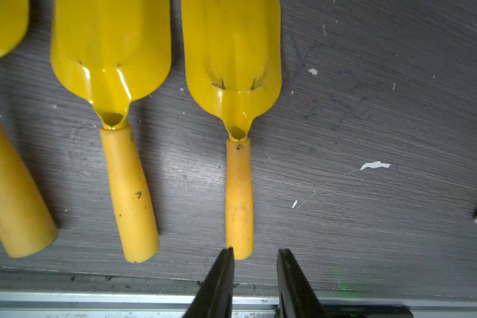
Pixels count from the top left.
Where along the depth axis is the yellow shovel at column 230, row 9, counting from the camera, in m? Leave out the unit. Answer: 0.110
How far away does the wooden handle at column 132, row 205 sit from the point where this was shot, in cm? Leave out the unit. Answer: 12.8
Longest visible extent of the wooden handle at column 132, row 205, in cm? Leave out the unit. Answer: 9.4
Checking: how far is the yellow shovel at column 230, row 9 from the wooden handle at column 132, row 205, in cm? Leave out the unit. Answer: 13.2
